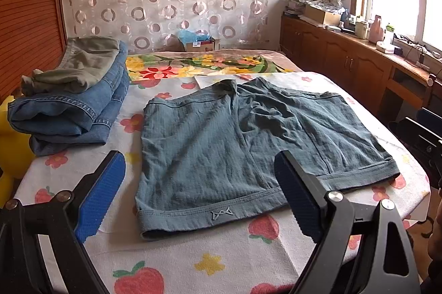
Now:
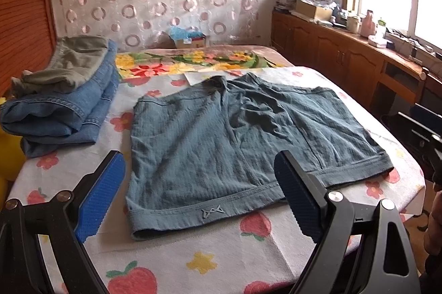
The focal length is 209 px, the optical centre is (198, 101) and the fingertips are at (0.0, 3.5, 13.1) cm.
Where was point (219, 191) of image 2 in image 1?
[228, 194]
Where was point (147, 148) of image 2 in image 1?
[158, 150]
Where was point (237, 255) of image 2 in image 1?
[244, 257]
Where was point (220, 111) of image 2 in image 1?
[230, 114]
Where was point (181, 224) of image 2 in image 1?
[190, 226]
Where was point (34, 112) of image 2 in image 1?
[45, 111]
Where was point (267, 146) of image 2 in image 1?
[277, 150]
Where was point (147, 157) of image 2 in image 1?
[158, 159]
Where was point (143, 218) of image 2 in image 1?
[153, 219]
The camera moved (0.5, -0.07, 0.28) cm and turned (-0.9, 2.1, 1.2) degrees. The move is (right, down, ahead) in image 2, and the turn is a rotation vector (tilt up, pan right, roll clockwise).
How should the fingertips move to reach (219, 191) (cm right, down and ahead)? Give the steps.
Match in image 1: (228, 194)
Lens distortion: small
Without the rotation = (228, 194) rotated by (0.9, -2.1, -1.2) degrees = (222, 189)
Parallax in x = 222 - 219 = 3 px, too small to triangulate
Depth ~ 21.5 cm
Right of the camera ~ 2.3 cm
Down from the camera ~ 10.0 cm
From the fingertips = (right, down, depth) - fingertips = (2.3, 10.0, 21.5) - (0.0, 3.5, 13.1) = (2.3, 6.5, 8.4) cm
Is that point where the fingertips would close? no
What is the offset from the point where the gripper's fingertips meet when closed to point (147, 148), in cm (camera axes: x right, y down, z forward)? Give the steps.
Match in image 1: (158, 150)
Lens distortion: small
Without the rotation = (158, 150) rotated by (0.9, -2.1, -1.2) degrees = (151, 148)
Parallax in x = 151 - 147 = 4 px, too small to triangulate
Depth ~ 27.0 cm
Right of the camera ~ -6.8 cm
Down from the camera ~ 6.3 cm
From the fingertips = (right, down, depth) - fingertips = (-6.8, 6.3, 27.0) - (0.0, 3.5, 13.1) = (-6.8, 2.8, 13.9) cm
Is that point where the fingertips would close? no
